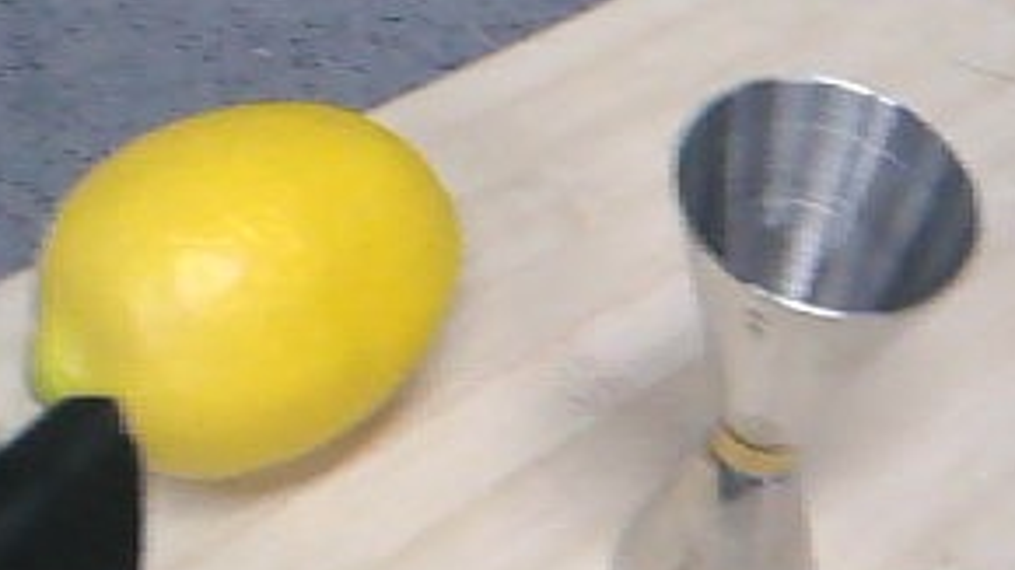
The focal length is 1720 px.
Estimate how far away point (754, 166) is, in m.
0.27
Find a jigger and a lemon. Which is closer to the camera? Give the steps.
Jigger: pixel (827, 204), depth ~ 27.4 cm
Lemon: pixel (250, 267), depth ~ 30.3 cm
Compare the depths: 27.4 < 30.3
Closer: jigger
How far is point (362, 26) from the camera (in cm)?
46.1
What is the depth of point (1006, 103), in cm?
44.7
